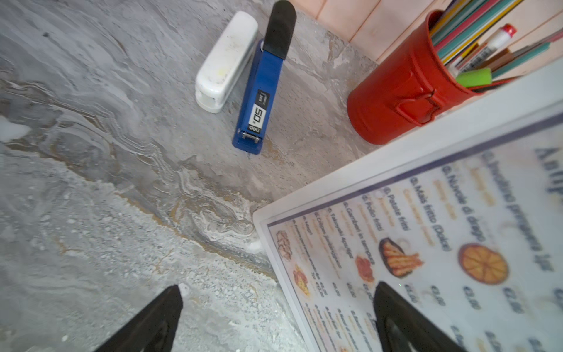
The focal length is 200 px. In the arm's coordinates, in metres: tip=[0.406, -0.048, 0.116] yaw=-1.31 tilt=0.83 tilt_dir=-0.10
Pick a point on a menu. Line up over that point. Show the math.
Menu: at (452, 230)
Going straight down, the gripper lands at: (238, 268)
Gap right in the image ≈ 0.080 m
Gap up in the image ≈ 0.026 m
Image right, in the arm's axes = (cos(yaw), sin(yaw)) = (cos(-1.31), sin(-1.31)) = (0.258, -0.966)
Image up, in the arm's axes = (-sin(yaw), cos(yaw)) = (0.966, 0.258)
Move = gap right × image right + gap up × image up = 0.080 × (0.258, -0.966) + 0.026 × (0.966, 0.258) = (0.046, -0.071) m
Goal = tip + move = (0.406, -0.048) + (0.046, -0.071) = (0.452, -0.119) m
Length of the move = √(0.046² + (-0.071)²) = 0.085 m
Lined up already (within 0.02 m)? 0.085 ≥ 0.02, so no
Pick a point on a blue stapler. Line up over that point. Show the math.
Blue stapler: at (272, 48)
Going straight down, the gripper lands at: (238, 268)
Gap right in the image ≈ 0.013 m
Gap up in the image ≈ 0.193 m
Image right, in the arm's axes = (cos(yaw), sin(yaw)) = (cos(-1.31), sin(-1.31)) = (0.258, -0.966)
Image up, in the arm's axes = (-sin(yaw), cos(yaw)) = (0.966, 0.258)
Move = gap right × image right + gap up × image up = 0.013 × (0.258, -0.966) + 0.193 × (0.966, 0.258) = (0.190, 0.037) m
Goal = tip + move = (0.406, -0.048) + (0.190, 0.037) = (0.596, -0.011) m
Length of the move = √(0.190² + 0.037²) = 0.194 m
Lined up already (within 0.02 m)? 0.194 ≥ 0.02, so no
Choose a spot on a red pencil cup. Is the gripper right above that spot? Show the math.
Red pencil cup: at (409, 89)
Going straight down, the gripper lands at: (238, 268)
Gap right in the image ≈ 0.153 m
Gap up in the image ≈ 0.164 m
Image right, in the arm's axes = (cos(yaw), sin(yaw)) = (cos(-1.31), sin(-1.31)) = (0.258, -0.966)
Image up, in the arm's axes = (-sin(yaw), cos(yaw)) = (0.966, 0.258)
Move = gap right × image right + gap up × image up = 0.153 × (0.258, -0.966) + 0.164 × (0.966, 0.258) = (0.198, -0.105) m
Goal = tip + move = (0.406, -0.048) + (0.198, -0.105) = (0.604, -0.153) m
Length of the move = √(0.198² + (-0.105)²) = 0.224 m
Lined up (within 0.02 m)? 0.224 ≥ 0.02, so no
